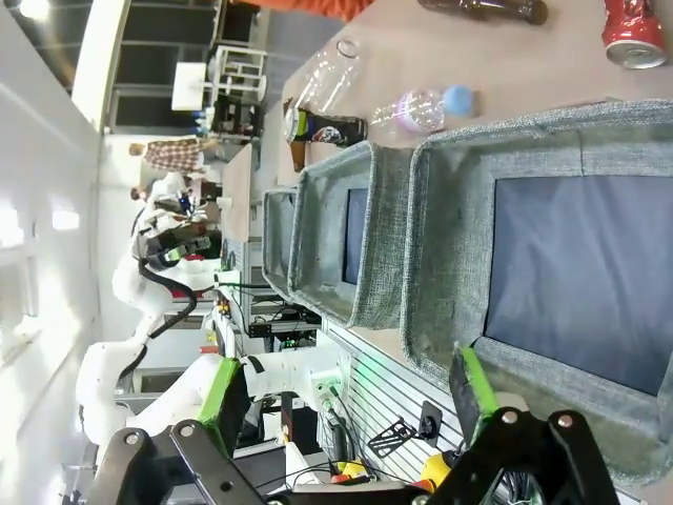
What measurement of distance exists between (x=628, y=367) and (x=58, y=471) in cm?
425.0

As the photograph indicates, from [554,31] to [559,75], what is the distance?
49 mm

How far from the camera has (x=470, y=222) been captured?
38.4 centimetres

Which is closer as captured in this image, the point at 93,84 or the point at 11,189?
the point at 11,189

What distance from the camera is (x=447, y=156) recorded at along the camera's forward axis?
0.36 m

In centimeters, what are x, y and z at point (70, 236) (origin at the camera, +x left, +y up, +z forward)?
(315.7, 29.1, 376.2)

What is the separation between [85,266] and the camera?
169.14 inches

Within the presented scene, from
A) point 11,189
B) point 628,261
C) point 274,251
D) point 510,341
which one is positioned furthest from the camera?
point 11,189

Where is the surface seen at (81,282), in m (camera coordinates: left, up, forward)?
(3.247, -0.276, 4.096)

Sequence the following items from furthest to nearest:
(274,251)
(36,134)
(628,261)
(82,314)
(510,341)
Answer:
(82,314) > (36,134) > (274,251) > (510,341) > (628,261)

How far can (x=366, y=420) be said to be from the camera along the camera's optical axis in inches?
35.36

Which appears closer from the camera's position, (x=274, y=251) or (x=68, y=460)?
(x=274, y=251)

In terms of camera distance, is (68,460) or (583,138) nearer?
(583,138)

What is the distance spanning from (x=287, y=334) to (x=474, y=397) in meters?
2.71

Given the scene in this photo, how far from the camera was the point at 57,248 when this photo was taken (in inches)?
132.72

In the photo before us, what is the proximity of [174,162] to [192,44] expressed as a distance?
239.6 centimetres

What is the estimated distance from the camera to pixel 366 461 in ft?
2.93

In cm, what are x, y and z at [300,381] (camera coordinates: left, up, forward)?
(10.1, -32.8, 100.2)

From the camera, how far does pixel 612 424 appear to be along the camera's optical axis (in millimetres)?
224

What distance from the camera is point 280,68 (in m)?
3.96

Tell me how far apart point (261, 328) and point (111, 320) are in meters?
3.99

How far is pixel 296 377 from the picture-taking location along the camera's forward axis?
3.277 ft

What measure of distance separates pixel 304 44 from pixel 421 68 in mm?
3351
